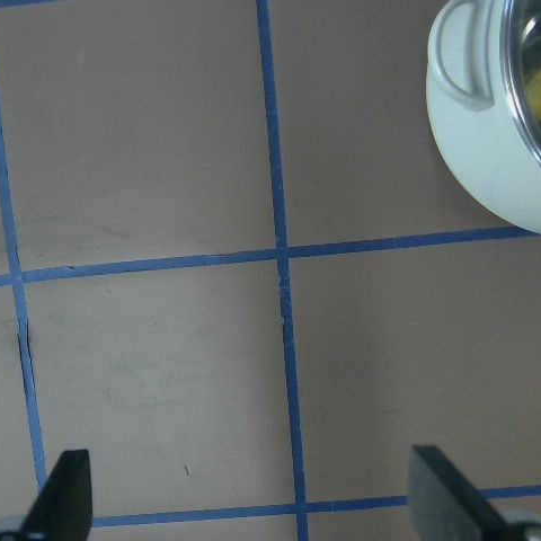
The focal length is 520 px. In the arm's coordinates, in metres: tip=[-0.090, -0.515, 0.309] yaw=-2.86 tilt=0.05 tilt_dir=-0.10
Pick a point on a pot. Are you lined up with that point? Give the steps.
Pot: pixel (493, 50)
Going straight down, the gripper lands at: (234, 306)
Error right in the picture ≈ 0.157 m
Error up in the picture ≈ 0.176 m
Picture right, in the arm's axes = (cos(yaw), sin(yaw)) = (cos(-2.86), sin(-2.86)) = (-0.961, -0.278)
Picture up, in the arm's axes = (-sin(yaw), cos(yaw)) = (0.278, -0.961)
Move = error right × picture right + error up × picture up = 0.157 × (-0.961, -0.278) + 0.176 × (0.278, -0.961) = (-0.102, -0.213) m
New position = tip + move = (-0.090, -0.515) + (-0.102, -0.213) = (-0.192, -0.728) m
Distance to move = √((-0.102)² + (-0.213)²) = 0.236 m
Lined up (within 0.02 m)? 0.236 ≥ 0.02, so no
